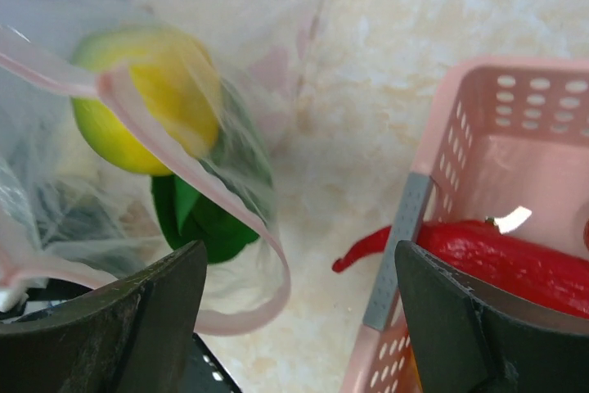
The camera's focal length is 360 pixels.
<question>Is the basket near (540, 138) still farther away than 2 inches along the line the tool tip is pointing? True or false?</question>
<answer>true</answer>
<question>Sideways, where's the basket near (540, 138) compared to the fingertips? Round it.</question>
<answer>right 0.15 meters</answer>
